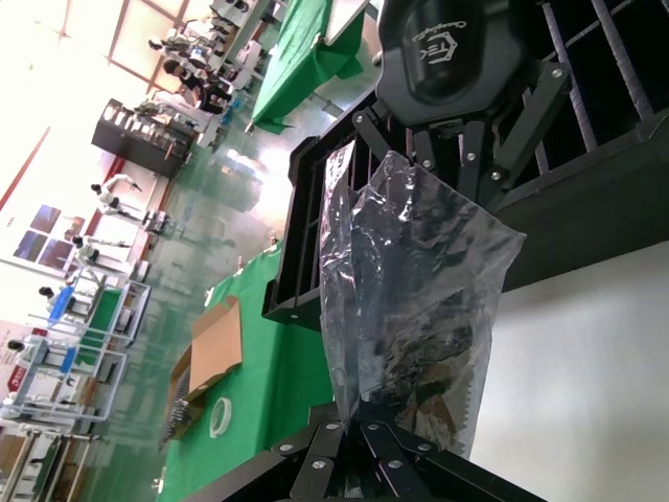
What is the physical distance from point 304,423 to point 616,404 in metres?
0.69

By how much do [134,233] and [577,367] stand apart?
8.07 metres

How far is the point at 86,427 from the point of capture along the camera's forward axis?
583.5 cm

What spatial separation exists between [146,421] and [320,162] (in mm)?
4404

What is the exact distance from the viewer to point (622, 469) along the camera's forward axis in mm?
332

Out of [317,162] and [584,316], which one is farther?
[317,162]

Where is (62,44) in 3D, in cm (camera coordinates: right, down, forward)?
(-462.5, -351.0, 695.8)

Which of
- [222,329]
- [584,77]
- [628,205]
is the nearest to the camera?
[628,205]

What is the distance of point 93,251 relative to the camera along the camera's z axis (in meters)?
6.75

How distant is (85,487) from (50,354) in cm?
191.8

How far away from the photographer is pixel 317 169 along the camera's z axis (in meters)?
0.74

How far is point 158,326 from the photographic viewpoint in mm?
5314

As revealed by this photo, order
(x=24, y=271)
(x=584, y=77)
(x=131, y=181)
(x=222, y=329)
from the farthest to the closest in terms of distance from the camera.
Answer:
(x=131, y=181) → (x=24, y=271) → (x=222, y=329) → (x=584, y=77)

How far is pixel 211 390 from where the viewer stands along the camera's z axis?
3.719 ft

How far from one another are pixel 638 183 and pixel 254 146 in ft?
15.15

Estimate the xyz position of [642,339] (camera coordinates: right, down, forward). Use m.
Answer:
(0.271, 0.079, 0.354)

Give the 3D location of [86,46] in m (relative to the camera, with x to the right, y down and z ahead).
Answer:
(-4.272, -3.523, 7.057)

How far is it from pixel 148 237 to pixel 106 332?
2.13 m

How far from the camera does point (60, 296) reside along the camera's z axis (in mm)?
5866

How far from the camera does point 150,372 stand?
481.2cm

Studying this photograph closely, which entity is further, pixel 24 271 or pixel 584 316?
pixel 24 271

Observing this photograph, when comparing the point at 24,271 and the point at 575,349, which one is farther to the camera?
the point at 24,271

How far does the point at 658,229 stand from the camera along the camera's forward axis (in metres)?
0.35
